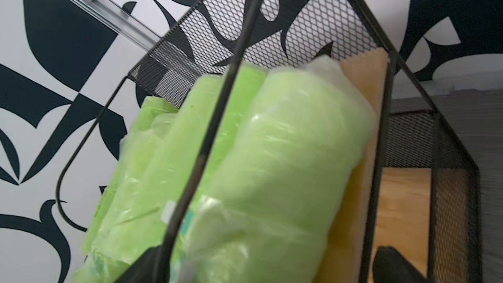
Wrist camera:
Prompt: How big is the gap between the gripper tips and the outermost green roll located at x=258, y=175, in centimetres?
Response: 2.9

